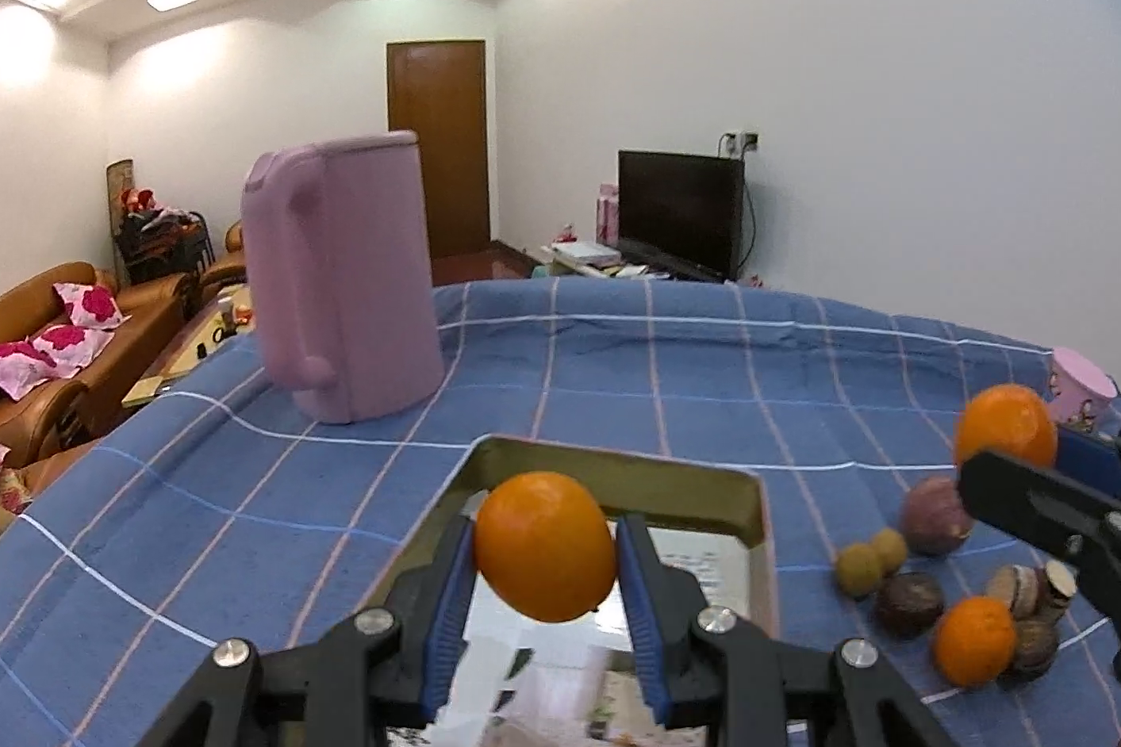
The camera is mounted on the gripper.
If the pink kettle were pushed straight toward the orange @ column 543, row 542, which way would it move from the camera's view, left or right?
Right.
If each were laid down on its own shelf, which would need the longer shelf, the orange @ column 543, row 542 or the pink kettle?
The pink kettle.
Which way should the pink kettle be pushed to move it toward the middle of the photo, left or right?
Right.
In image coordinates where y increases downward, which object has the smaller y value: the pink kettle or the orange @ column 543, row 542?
The pink kettle.
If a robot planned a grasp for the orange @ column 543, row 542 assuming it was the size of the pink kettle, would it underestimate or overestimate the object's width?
Overestimate.
